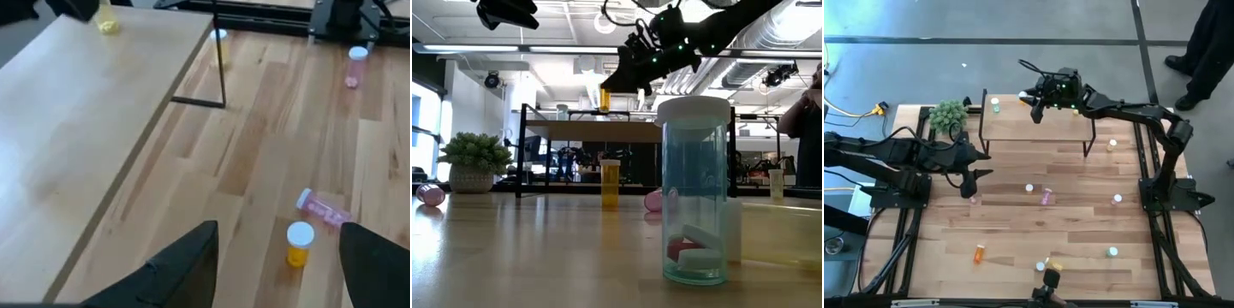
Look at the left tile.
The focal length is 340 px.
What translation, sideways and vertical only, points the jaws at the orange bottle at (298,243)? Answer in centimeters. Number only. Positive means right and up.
(3.2, -11.6)
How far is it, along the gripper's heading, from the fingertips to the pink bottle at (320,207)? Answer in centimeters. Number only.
28.1
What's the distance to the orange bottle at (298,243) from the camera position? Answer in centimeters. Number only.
33.2
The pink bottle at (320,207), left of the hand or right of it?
right
